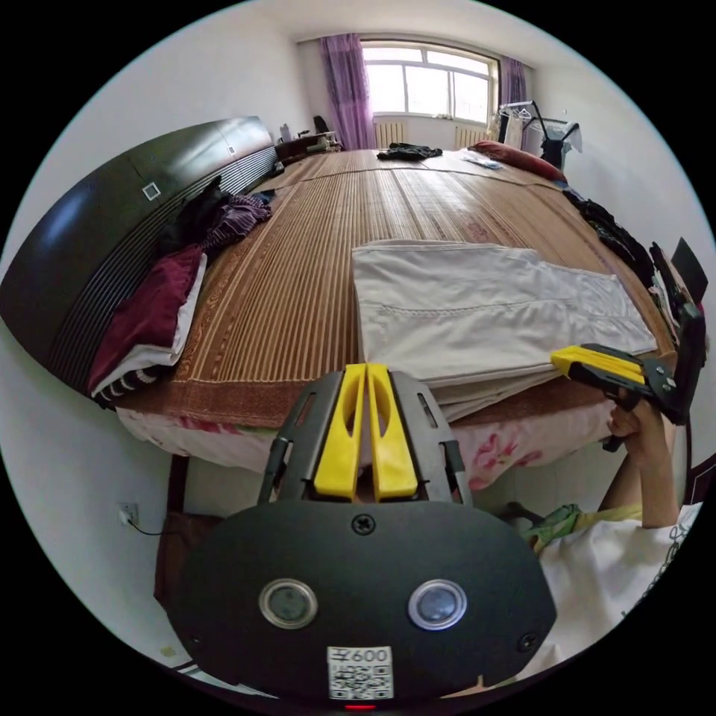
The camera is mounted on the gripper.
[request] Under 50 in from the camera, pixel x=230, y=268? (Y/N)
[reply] Y
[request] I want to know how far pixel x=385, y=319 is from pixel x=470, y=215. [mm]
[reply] 559 mm
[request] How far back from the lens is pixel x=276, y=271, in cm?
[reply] 45.7 cm
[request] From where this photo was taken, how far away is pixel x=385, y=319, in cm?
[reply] 32.0 cm
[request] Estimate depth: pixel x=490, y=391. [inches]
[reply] 10.5 in
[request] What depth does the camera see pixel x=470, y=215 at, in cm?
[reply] 52.9 cm
